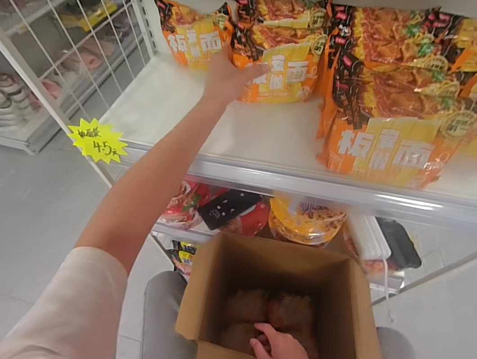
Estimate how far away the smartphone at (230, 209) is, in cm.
68.6
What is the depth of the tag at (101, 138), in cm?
44.7
